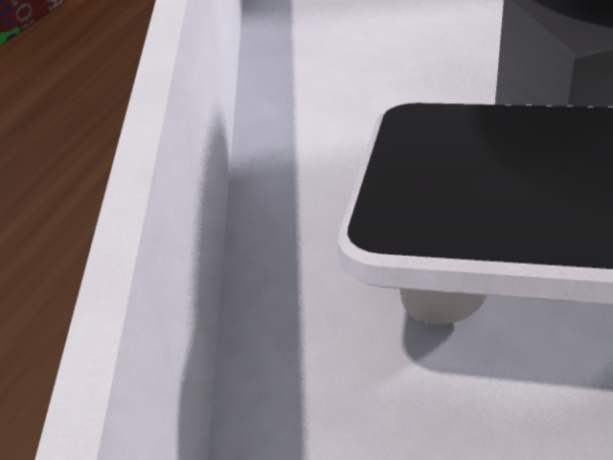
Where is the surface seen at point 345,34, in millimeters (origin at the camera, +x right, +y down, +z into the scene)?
(16, -83, 343)

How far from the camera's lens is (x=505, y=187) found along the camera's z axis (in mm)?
178

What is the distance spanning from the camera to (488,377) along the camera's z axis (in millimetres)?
200

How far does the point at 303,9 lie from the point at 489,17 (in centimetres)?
8.3

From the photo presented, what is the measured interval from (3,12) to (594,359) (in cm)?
29.4

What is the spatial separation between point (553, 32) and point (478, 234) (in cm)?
10.4

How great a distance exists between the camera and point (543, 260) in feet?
0.511

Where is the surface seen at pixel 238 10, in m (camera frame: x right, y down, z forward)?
(-0.030, -0.095, 0.349)

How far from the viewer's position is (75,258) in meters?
0.252

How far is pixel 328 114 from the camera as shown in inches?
11.68

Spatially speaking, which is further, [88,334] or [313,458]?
[313,458]

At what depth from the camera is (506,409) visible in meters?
0.193

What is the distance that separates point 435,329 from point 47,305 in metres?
0.112

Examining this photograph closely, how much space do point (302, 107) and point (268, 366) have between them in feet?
0.405

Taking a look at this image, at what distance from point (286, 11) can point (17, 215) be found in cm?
15.9

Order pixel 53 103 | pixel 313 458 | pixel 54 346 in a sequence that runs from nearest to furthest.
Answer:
1. pixel 313 458
2. pixel 54 346
3. pixel 53 103

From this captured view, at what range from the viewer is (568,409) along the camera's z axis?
0.628 feet

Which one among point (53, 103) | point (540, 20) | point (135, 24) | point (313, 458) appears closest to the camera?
point (313, 458)

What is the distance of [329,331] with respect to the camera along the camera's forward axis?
216 mm

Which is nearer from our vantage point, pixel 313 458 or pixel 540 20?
pixel 313 458

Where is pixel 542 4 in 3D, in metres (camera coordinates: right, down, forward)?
(0.074, -0.071, 0.255)

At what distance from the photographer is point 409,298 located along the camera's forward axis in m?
0.207
